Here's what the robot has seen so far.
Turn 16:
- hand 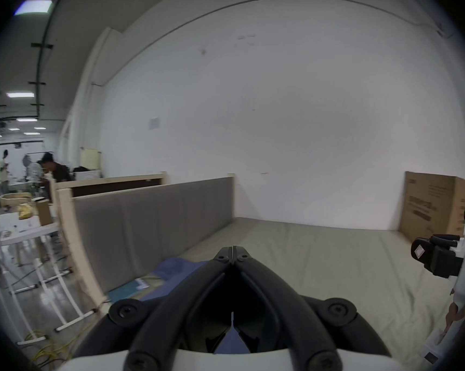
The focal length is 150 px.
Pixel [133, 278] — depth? The camera sees pixel [133, 278] at a depth of 1.5 feet.
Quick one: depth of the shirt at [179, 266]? The shirt at [179, 266] sits 1.9 feet from the camera.
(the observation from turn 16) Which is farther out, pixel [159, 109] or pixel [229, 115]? In terms of distance to the camera, between pixel [159, 109] and pixel [229, 115] the larger belongs to pixel [159, 109].
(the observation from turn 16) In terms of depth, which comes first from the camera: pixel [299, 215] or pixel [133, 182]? Depth-wise, of pixel [299, 215] and pixel [133, 182], the nearer is pixel [299, 215].
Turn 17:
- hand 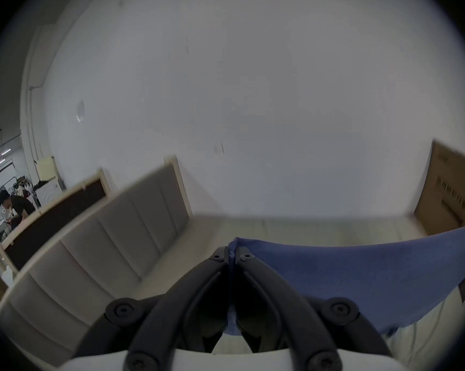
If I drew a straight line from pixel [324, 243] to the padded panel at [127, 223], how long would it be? distance from pixel [324, 243] to the padded panel at [127, 223] is roughly 2.6 feet
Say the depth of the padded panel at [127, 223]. Seen from the camera, the padded panel at [127, 223] lies at a depth of 1.6 feet.
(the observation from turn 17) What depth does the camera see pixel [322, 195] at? The camera's distance to pixel [322, 195] comes out to 2.2 feet.
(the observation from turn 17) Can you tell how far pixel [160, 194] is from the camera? Measured from the camera, pixel [160, 194] is 2.2 feet away.
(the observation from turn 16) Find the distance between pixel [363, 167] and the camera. In camera coordinates, pixel [363, 167] has a depth of 2.9 feet.
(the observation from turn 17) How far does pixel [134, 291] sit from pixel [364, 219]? The distance of pixel [364, 219] from pixel [134, 291] is about 3.8 feet.
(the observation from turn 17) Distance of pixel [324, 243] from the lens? The camera depth at pixel [324, 243] is 1.8 feet.
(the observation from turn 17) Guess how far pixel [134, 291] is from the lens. The z-distance from the camera to pixel [134, 291] is 1.5 feet.
